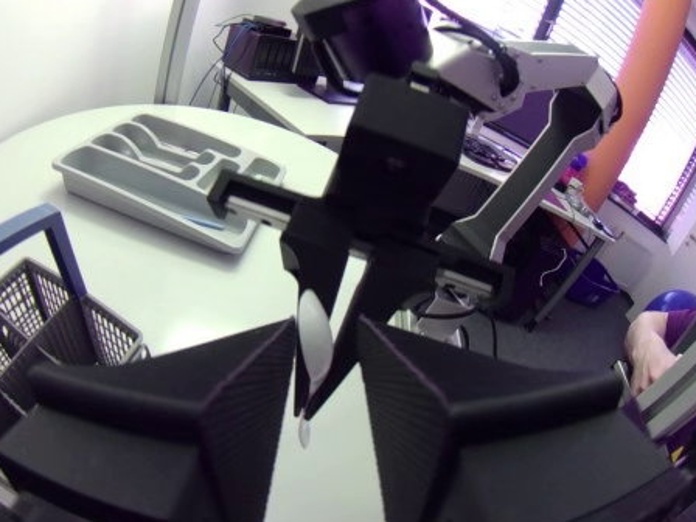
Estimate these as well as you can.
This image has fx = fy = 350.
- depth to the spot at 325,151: 0.89 meters
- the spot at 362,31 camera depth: 0.14 meters
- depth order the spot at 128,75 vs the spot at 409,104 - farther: the spot at 128,75
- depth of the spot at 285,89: 1.26 meters
